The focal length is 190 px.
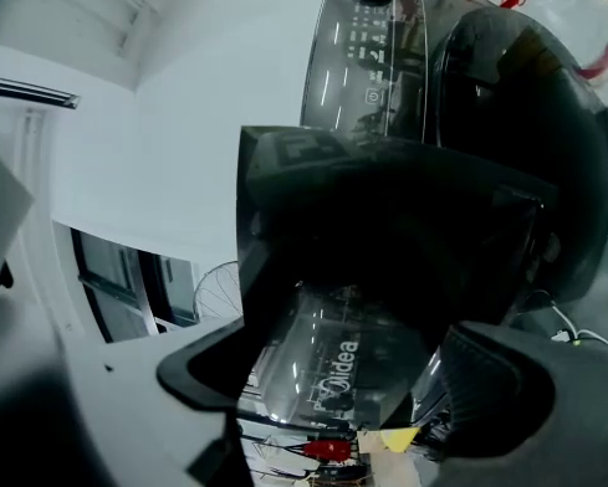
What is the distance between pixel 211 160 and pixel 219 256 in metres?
0.593

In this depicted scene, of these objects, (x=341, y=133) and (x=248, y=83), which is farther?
(x=248, y=83)

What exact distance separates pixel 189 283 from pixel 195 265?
9.92 inches

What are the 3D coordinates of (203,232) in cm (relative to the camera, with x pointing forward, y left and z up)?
(117.9, 65.3, 6.1)

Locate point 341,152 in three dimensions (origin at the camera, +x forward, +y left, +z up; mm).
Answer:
(47, -10, 25)

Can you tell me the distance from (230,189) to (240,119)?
412mm

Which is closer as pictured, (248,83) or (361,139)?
(361,139)

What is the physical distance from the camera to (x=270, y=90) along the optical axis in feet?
2.922

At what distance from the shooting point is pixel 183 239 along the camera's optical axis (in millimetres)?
1215

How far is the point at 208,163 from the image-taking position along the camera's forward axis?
1057 mm

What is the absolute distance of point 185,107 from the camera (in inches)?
38.63

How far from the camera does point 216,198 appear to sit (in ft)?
3.630

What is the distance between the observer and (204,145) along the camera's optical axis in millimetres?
1031

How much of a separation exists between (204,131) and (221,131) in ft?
0.418

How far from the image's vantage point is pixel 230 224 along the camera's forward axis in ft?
3.727

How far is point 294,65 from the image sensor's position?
830 millimetres

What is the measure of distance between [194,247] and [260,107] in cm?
96.8

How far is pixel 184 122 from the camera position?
100.9 cm

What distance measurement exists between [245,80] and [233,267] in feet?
3.502

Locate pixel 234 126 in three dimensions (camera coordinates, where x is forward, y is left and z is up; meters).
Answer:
(0.975, 0.431, 0.671)
